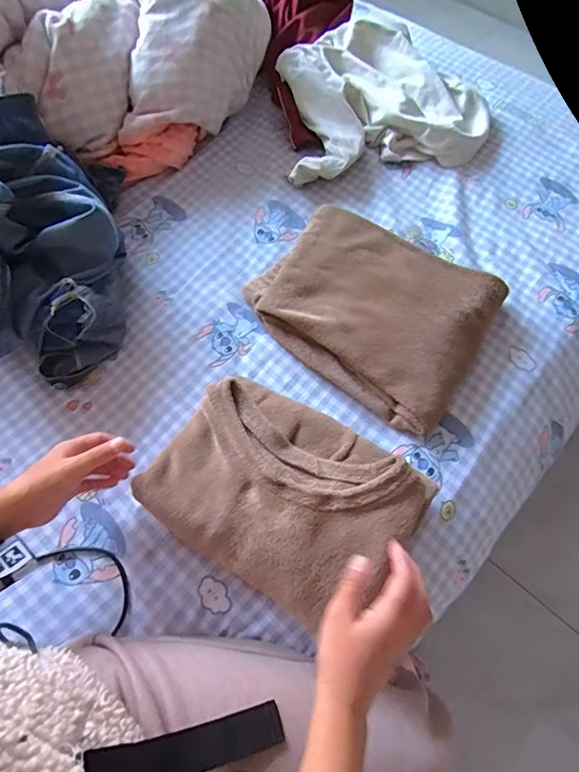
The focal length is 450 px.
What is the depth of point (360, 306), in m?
0.656
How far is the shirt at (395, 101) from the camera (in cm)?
88.2
